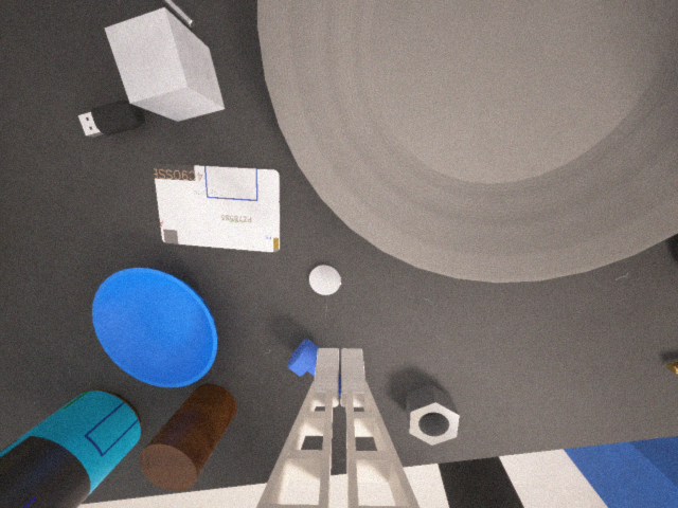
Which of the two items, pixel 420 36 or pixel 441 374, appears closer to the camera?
pixel 420 36

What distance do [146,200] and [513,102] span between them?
0.770 feet

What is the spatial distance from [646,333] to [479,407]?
0.378 ft

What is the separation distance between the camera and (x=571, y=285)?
0.155 meters

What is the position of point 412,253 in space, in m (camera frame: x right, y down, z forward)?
(0.041, 0.000, 0.138)

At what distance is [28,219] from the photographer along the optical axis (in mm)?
185

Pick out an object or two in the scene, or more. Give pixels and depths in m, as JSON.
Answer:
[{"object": "cube", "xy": [164, 66], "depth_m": 0.118}, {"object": "plate", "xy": [484, 126], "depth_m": 0.136}, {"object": "card", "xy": [218, 206], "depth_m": 0.166}, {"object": "cylinder", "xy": [188, 438], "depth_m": 0.162}, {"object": "nut", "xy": [434, 422], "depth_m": 0.182}, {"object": "coin", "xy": [324, 279], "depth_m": 0.169}]

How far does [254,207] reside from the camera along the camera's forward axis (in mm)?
164

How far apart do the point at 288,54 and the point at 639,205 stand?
7.62 inches

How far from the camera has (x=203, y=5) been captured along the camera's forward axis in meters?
0.139

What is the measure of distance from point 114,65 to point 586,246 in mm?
292

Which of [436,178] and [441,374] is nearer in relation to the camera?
[436,178]

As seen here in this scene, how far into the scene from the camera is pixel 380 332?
0.580ft

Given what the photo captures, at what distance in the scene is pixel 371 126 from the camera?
13.9 centimetres

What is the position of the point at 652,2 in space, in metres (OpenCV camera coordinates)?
(0.148, -0.119, 0.116)

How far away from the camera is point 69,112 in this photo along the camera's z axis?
162 millimetres

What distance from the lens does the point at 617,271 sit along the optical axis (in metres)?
0.150
